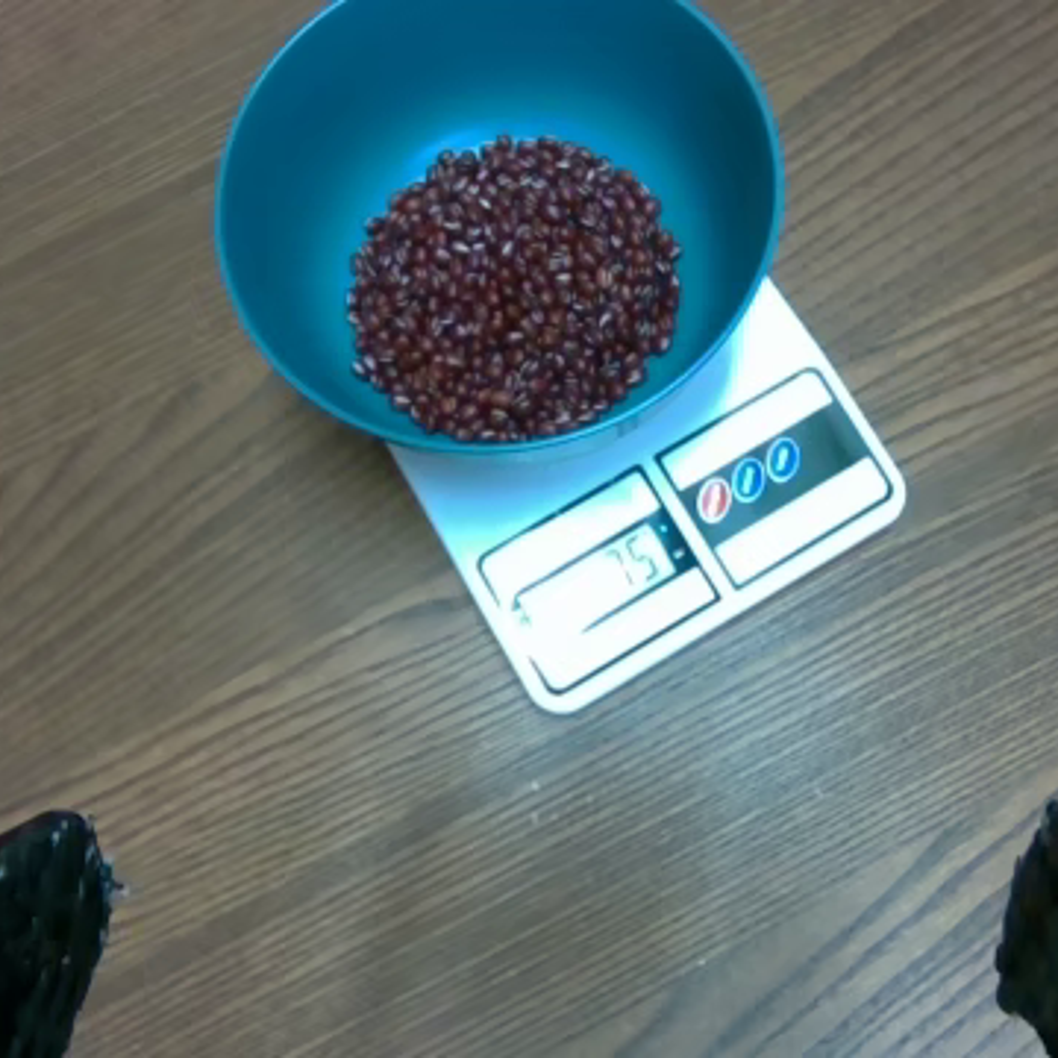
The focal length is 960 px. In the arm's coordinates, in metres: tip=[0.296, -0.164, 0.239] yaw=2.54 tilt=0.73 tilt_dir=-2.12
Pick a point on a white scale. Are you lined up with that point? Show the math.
White scale: pixel (621, 539)
Where the gripper would land if lowered straight down: (601, 823)
Error right in the image ≈ 0.006 m
Error up in the image ≈ 0.097 m
Image right, in the arm's axes = (cos(yaw), sin(yaw)) = (cos(2.54), sin(2.54)) = (-0.824, 0.566)
Image up, in the arm's axes = (-sin(yaw), cos(yaw)) = (-0.566, -0.824)
Move = error right × image right + error up × image up = 0.006 × (-0.824, 0.566) + 0.097 × (-0.566, -0.824) = (-0.060, -0.077) m
Goal = tip + move = (0.296, -0.164) + (-0.060, -0.077) = (0.236, -0.241) m
Length of the move = √((-0.060)² + (-0.077)²) = 0.098 m
Lined up (within 0.02 m)? 0.098 ≥ 0.02, so no
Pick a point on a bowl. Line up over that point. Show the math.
Bowl: pixel (407, 77)
Where the gripper would land if lowered straight down: (601, 823)
Error right in the image ≈ -0.066 m
Error up in the image ≈ 0.247 m
Image right, in the arm's axes = (cos(yaw), sin(yaw)) = (cos(2.54), sin(2.54)) = (-0.824, 0.566)
Image up, in the arm's axes = (-sin(yaw), cos(yaw)) = (-0.566, -0.824)
Move = error right × image right + error up × image up = -0.066 × (-0.824, 0.566) + 0.247 × (-0.566, -0.824) = (-0.085, -0.241) m
Goal = tip + move = (0.296, -0.164) + (-0.085, -0.241) = (0.211, -0.405) m
Length of the move = √((-0.085)² + (-0.241)²) = 0.256 m
Already lined up (within 0.02 m)? 0.256 ≥ 0.02, so no
